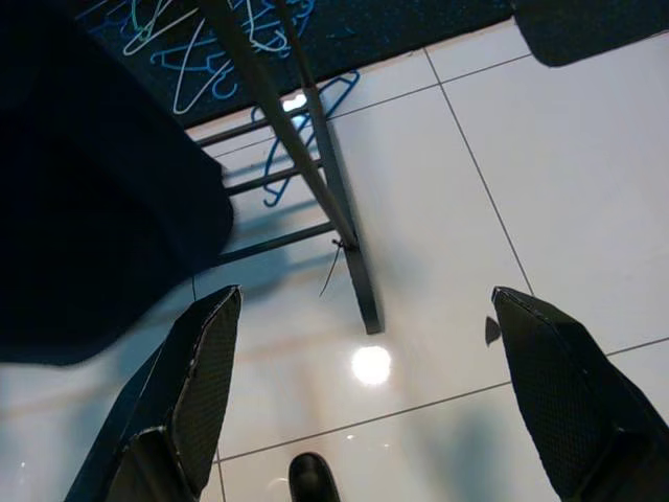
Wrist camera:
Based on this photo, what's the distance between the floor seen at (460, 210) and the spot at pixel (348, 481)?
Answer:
Approximately 0.444 m.
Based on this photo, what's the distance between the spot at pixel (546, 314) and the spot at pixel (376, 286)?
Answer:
Approximately 0.577 m.
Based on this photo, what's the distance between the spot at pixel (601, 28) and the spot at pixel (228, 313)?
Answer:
Approximately 0.957 m.
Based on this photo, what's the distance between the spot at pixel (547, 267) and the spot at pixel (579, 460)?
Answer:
Approximately 0.639 m.
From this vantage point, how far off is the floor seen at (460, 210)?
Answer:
Approximately 0.696 m.
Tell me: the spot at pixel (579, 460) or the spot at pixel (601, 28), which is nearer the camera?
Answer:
The spot at pixel (579, 460).
